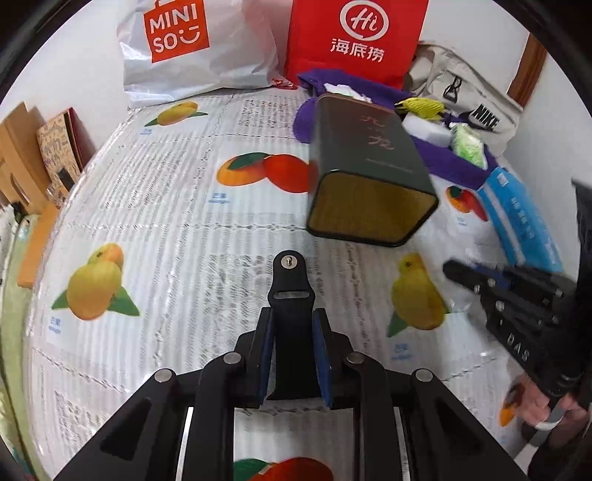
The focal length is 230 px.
1. Where in the image can you see any cloth?
(148, 222)
